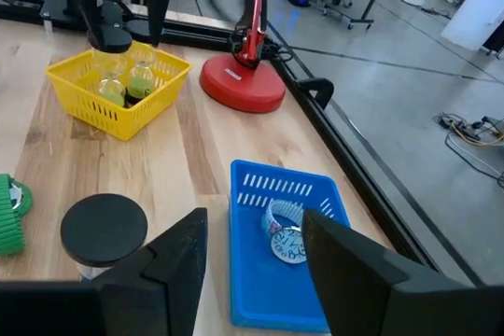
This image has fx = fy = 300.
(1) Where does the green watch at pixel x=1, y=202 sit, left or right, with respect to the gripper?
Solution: left
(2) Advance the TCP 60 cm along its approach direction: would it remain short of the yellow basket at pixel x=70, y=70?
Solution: no
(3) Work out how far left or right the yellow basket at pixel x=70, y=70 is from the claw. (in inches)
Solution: left 7.8 in
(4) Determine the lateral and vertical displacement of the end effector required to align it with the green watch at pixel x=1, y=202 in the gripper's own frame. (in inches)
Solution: left 7.2 in; down 1.8 in
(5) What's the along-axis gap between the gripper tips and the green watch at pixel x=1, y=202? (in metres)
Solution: approx. 0.109 m
